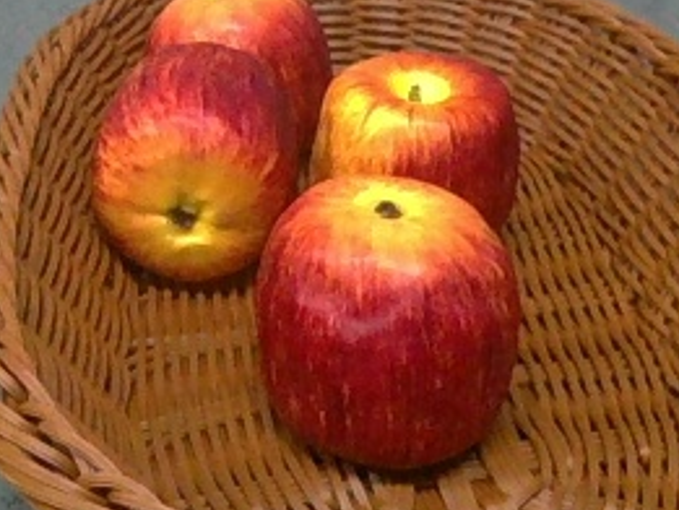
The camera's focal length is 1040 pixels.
Let's figure out how wide the red apple at [388, 287] is.
About 2.5 in
How far does the camera sit from the red apple at [388, 287]?
About 9.6 in
